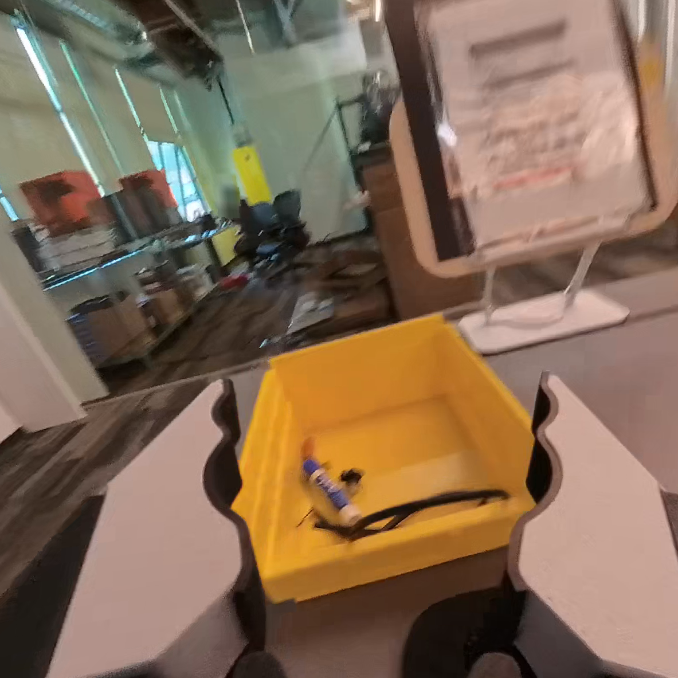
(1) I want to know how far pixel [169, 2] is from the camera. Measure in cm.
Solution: about 541.1cm
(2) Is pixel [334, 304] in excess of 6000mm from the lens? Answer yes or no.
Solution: no
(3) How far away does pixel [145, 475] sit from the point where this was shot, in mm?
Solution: about 93mm
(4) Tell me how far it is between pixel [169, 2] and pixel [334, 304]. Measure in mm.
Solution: about 3888mm
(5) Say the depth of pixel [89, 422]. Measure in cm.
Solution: about 312.5cm
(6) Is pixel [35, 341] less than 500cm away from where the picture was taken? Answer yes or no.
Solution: yes
